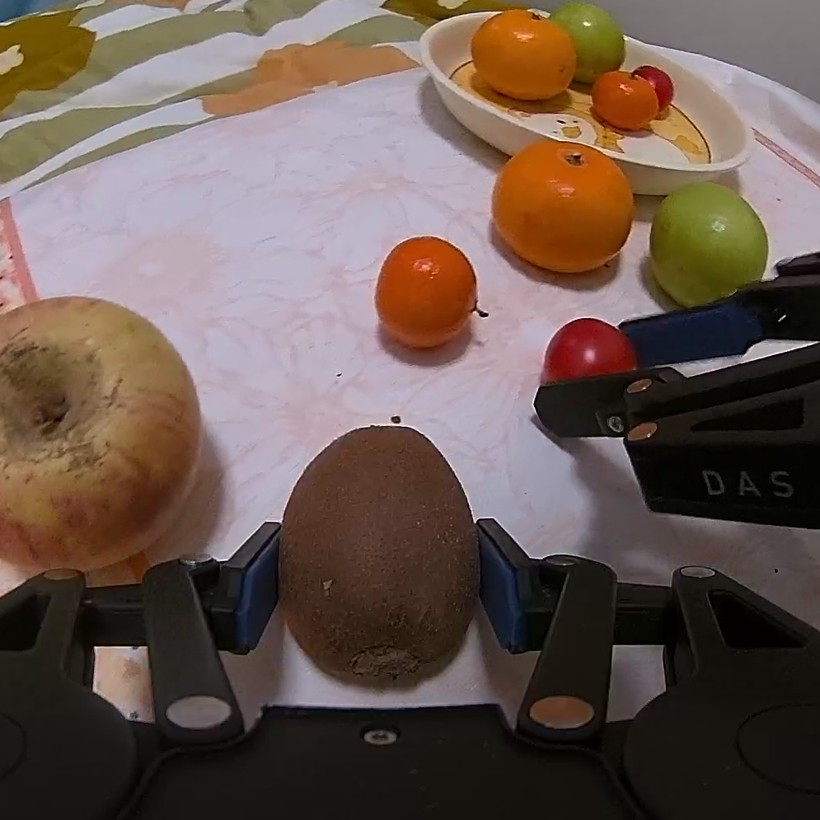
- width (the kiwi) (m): 0.044
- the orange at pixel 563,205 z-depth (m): 0.216
